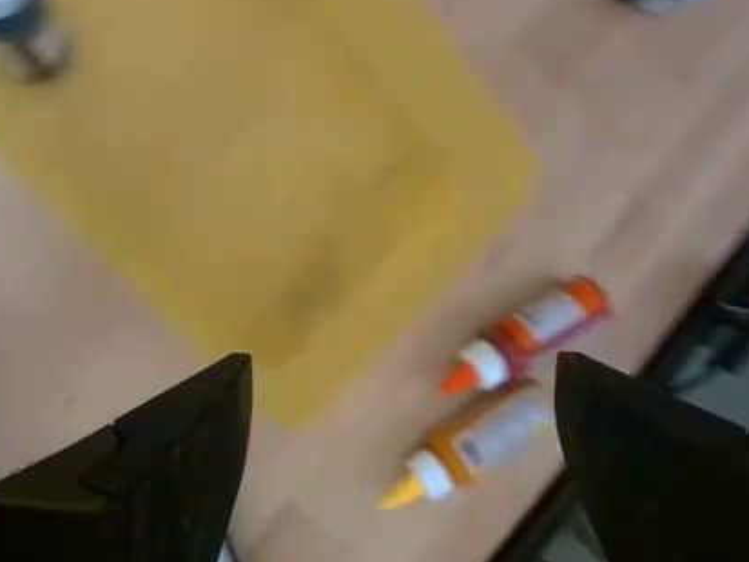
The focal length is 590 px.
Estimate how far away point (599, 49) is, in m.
0.384
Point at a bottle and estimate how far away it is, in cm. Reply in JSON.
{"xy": [488, 436], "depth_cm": 34.6}
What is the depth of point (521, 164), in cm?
37.3
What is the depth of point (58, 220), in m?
0.293
